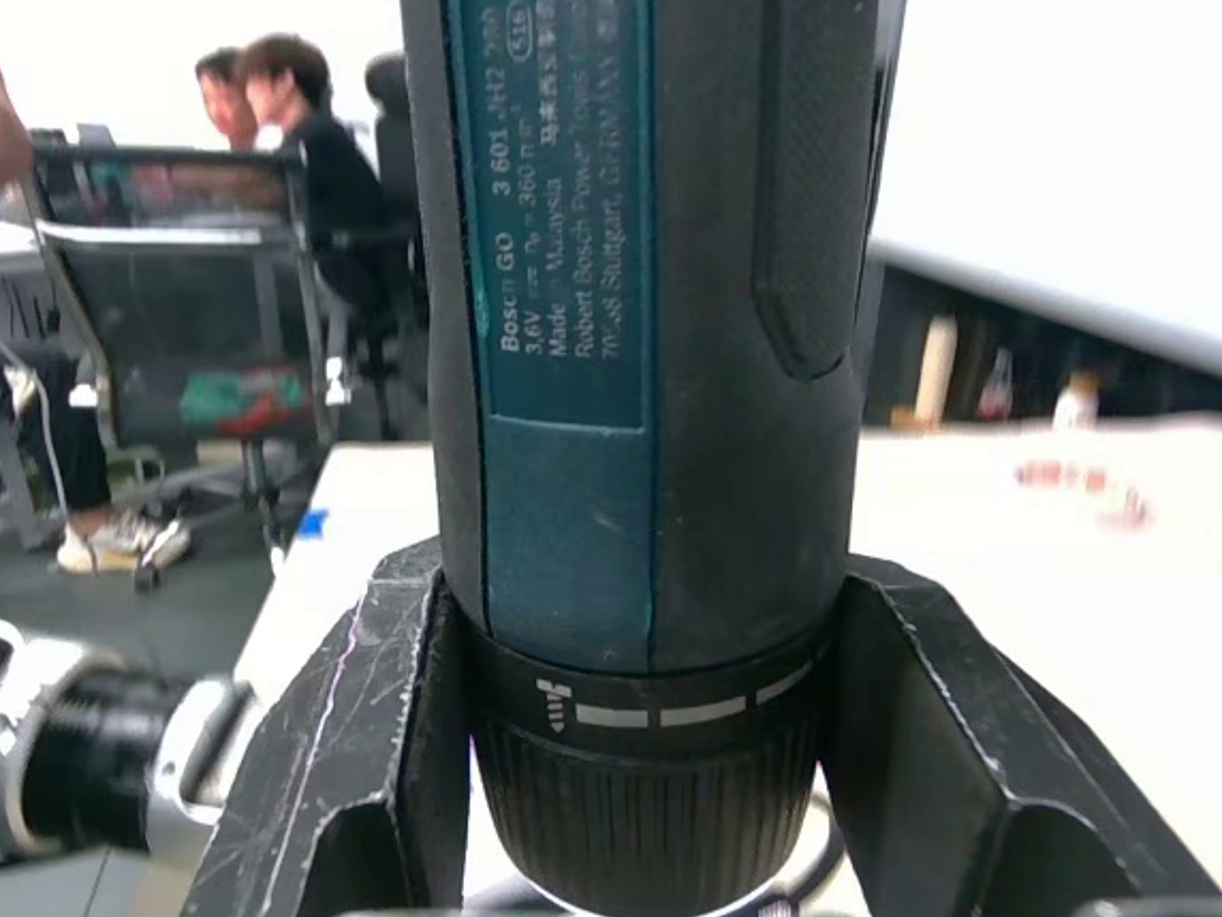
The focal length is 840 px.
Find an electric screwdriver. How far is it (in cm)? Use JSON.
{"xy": [644, 133], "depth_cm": 5.7}
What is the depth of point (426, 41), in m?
0.061
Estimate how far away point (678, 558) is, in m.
0.065
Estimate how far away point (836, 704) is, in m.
0.085
